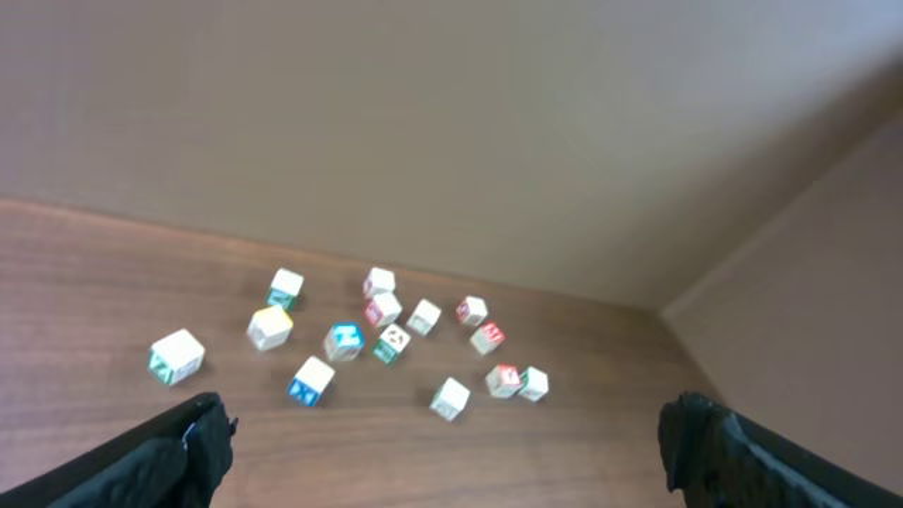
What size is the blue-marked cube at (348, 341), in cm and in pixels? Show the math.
Actual size ≈ 4.3 cm
Opposite edges: (325, 341), (364, 341)
Size in the image = 364 − 325 = 39 px
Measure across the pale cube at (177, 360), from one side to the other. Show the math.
Actual size ≈ 3.8 cm
Opposite edges: (164, 339), (186, 376)
Size in the image = √((186 − 164)² + (376 − 339)²) = 43 px
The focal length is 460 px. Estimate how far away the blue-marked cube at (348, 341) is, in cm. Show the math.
Distance = focal length × actual size / size in the image = 460 × 4.3 / 39 = 50.7 cm
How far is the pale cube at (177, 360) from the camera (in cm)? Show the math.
Distance = focal length × actual size / size in the image = 460 × 3.8 / 43 = 40.7 cm
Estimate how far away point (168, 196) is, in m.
0.507
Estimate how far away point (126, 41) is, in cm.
39.1
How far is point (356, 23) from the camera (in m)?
0.435
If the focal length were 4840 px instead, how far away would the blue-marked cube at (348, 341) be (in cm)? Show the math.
Distance = focal length × actual size / size in the image = 4840 × 4.3 / 39 = 533.6 cm
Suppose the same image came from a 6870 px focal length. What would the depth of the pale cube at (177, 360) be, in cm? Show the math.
Distance = focal length × actual size / size in the image = 6870 × 3.8 / 43 = 607.1 cm
